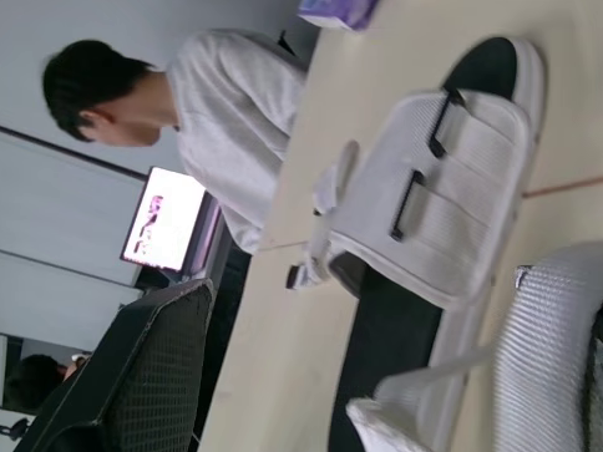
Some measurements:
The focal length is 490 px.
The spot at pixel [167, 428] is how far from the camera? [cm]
7.5 cm.
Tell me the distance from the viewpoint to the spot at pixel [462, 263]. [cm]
21.9 cm.
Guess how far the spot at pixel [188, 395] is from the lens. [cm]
8.6 cm.
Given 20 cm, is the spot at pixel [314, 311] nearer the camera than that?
No.
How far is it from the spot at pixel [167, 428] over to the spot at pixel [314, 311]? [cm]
33.5 cm.
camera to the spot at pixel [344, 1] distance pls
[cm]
50.5 cm.
